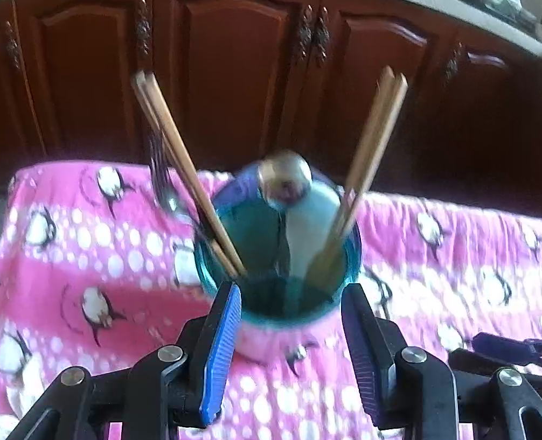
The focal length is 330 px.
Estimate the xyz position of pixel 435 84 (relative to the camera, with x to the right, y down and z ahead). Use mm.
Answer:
(483, -402, 841)

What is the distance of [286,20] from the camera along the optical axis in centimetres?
69.6

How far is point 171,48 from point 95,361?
0.73m

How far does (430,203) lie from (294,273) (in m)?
0.22

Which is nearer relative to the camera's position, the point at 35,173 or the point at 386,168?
the point at 35,173

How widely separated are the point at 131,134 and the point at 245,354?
81.7cm

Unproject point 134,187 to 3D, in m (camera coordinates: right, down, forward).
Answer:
(-0.155, -0.037, 0.354)

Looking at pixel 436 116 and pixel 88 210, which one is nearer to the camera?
pixel 88 210

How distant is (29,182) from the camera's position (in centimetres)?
34.9

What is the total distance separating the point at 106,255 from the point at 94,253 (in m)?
0.01

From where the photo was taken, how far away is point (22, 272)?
0.946 ft

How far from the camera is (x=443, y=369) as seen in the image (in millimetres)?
68

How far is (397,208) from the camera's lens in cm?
37.6

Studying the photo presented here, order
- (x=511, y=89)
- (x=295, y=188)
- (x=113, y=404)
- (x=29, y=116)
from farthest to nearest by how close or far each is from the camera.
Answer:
(x=511, y=89) > (x=29, y=116) > (x=295, y=188) > (x=113, y=404)

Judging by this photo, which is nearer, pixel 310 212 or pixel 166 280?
pixel 310 212

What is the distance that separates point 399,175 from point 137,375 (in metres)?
1.17

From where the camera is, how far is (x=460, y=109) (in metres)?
0.91

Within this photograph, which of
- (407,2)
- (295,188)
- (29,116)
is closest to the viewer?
(295,188)

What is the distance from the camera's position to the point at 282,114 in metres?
0.91

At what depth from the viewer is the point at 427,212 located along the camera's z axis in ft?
1.24

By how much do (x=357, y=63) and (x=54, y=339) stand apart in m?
0.87

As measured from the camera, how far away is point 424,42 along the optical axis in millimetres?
740

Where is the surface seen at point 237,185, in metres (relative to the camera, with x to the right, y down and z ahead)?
(-0.026, -0.027, 0.256)
